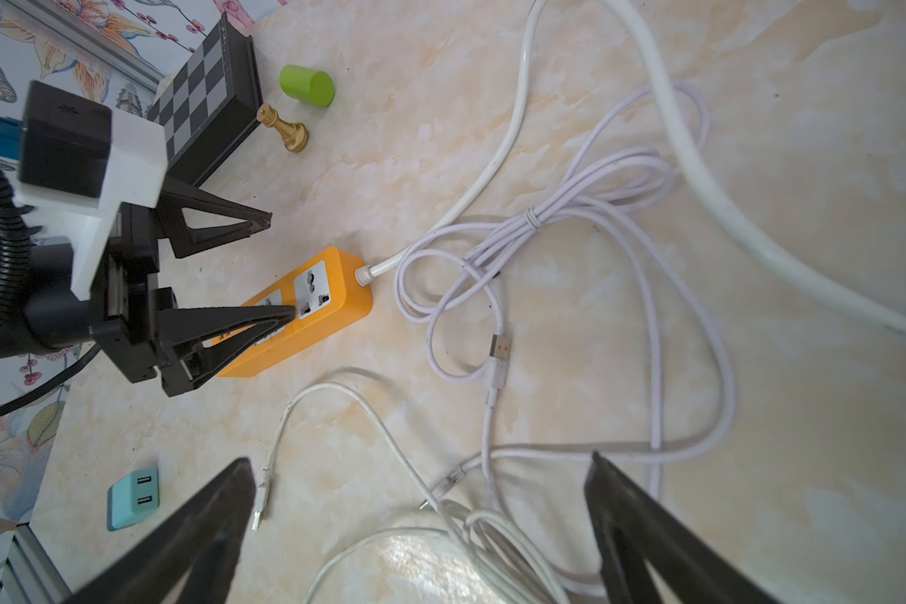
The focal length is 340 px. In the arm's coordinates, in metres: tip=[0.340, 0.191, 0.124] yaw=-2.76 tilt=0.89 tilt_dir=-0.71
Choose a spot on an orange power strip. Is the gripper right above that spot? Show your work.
Orange power strip: at (307, 303)
Spot straight below the gripper: (521, 441)
Gap right in the picture ≈ -0.139 m
Gap up in the picture ≈ 0.084 m
Picture right, in the arm's axes = (cos(yaw), sin(yaw)) = (cos(-2.76), sin(-2.76)) = (-0.928, -0.372)
Picture up, in the arm's axes = (-sin(yaw), cos(yaw)) = (0.372, -0.928)
Move = gap right · picture right + gap up · picture up = -0.139 · (-0.928, -0.372) + 0.084 · (0.372, -0.928) = (0.160, -0.026) m
Goal = tip + move = (0.340, 0.191) + (0.160, -0.026) = (0.500, 0.165) m
Distance to move = √(0.160² + (-0.026)²) = 0.162 m
Lined up (within 0.02 m)? 0.162 ≥ 0.02, so no
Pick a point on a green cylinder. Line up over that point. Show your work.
Green cylinder: at (307, 86)
Spot straight below the gripper: (521, 441)
Gap right in the picture ≈ -0.169 m
Gap up in the picture ≈ 0.288 m
Picture right, in the arm's axes = (cos(yaw), sin(yaw)) = (cos(-2.76), sin(-2.76)) = (-0.928, -0.372)
Picture up, in the arm's axes = (-sin(yaw), cos(yaw)) = (0.372, -0.928)
Move = gap right · picture right + gap up · picture up = -0.169 · (-0.928, -0.372) + 0.288 · (0.372, -0.928) = (0.264, -0.204) m
Goal = tip + move = (0.340, 0.191) + (0.264, -0.204) = (0.604, -0.013) m
Distance to move = √(0.264² + (-0.204)²) = 0.334 m
Lined up before the move (within 0.02 m)? 0.334 ≥ 0.02, so no
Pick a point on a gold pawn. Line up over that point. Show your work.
Gold pawn: at (285, 129)
Spot straight below the gripper: (521, 441)
Gap right in the picture ≈ -0.202 m
Gap up in the picture ≈ 0.259 m
Picture right, in the arm's axes = (cos(yaw), sin(yaw)) = (cos(-2.76), sin(-2.76)) = (-0.928, -0.372)
Picture up, in the arm's axes = (-sin(yaw), cos(yaw)) = (0.372, -0.928)
Move = gap right · picture right + gap up · picture up = -0.202 · (-0.928, -0.372) + 0.259 · (0.372, -0.928) = (0.284, -0.165) m
Goal = tip + move = (0.340, 0.191) + (0.284, -0.165) = (0.624, 0.026) m
Distance to move = √(0.284² + (-0.165)²) = 0.328 m
Lined up before the move (within 0.02 m)? 0.328 ≥ 0.02, so no
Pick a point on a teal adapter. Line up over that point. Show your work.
Teal adapter: at (132, 497)
Spot straight below the gripper: (521, 441)
Gap right in the picture ≈ -0.383 m
Gap up in the picture ≈ -0.068 m
Picture right, in the arm's axes = (cos(yaw), sin(yaw)) = (cos(-2.76), sin(-2.76)) = (-0.928, -0.372)
Picture up, in the arm's axes = (-sin(yaw), cos(yaw)) = (0.372, -0.928)
Move = gap right · picture right + gap up · picture up = -0.383 · (-0.928, -0.372) + (-0.068) · (0.372, -0.928) = (0.330, 0.206) m
Goal = tip + move = (0.340, 0.191) + (0.330, 0.206) = (0.670, 0.397) m
Distance to move = √(0.330² + 0.206²) = 0.389 m
Lined up before the move (within 0.02 m)? 0.389 ≥ 0.02, so no
